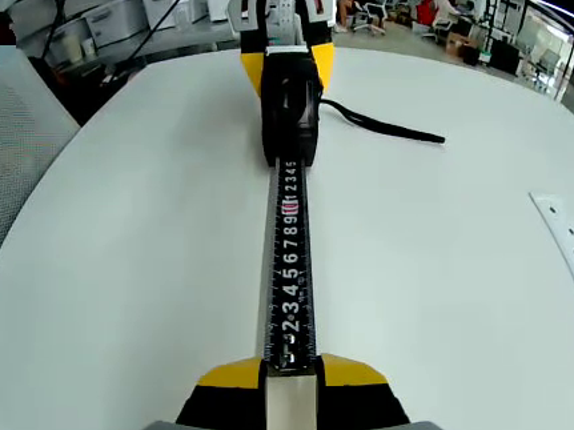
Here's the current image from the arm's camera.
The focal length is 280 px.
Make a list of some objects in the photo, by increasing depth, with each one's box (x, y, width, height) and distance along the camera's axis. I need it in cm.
1. cardboard box: [446, 32, 31, 25], 305.1 cm
2. black office chair: [422, 20, 33, 24], 339.6 cm

